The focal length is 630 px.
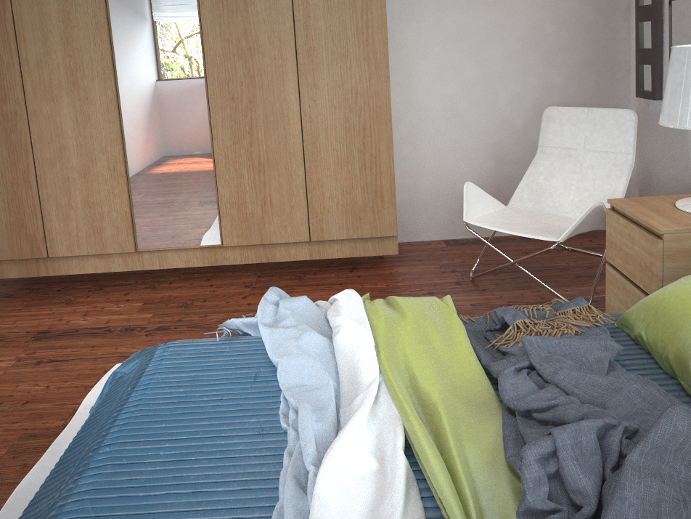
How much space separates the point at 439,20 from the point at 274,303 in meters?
2.13

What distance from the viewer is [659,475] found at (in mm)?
1088

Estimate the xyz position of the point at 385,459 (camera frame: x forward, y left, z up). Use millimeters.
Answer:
(1386, -83, -403)

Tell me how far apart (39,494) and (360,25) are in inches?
87.3

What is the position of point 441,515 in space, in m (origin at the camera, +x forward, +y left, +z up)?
(1.29, -0.18, -0.47)

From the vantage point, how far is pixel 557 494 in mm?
1120

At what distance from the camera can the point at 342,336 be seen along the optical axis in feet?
6.00

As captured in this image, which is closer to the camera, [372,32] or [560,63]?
[372,32]

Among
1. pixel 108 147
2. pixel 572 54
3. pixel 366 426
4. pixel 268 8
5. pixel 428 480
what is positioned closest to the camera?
pixel 428 480

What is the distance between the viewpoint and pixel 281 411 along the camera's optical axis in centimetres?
163

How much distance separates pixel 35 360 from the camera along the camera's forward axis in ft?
8.80

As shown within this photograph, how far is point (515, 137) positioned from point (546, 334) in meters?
2.15

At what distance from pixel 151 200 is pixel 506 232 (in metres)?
1.72

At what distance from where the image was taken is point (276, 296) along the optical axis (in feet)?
6.81

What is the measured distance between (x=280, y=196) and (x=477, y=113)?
4.25ft

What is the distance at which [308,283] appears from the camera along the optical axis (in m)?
3.29

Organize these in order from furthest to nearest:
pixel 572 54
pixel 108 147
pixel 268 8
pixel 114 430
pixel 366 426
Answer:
pixel 572 54 > pixel 108 147 > pixel 268 8 > pixel 114 430 > pixel 366 426

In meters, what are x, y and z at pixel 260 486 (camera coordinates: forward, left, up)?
(1.39, 0.17, -0.46)

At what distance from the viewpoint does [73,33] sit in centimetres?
286

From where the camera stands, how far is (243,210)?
315 centimetres

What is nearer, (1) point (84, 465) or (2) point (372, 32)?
(1) point (84, 465)

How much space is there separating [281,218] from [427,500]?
79.3 inches

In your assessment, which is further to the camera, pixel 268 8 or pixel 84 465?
pixel 268 8
